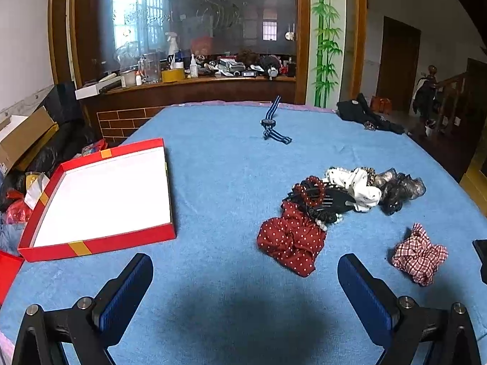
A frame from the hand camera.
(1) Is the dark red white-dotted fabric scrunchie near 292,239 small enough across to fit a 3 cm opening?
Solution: No
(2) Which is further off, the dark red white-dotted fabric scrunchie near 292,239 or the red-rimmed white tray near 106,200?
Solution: red-rimmed white tray
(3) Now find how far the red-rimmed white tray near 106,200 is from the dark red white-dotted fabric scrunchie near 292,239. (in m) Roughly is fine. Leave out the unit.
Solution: 0.29
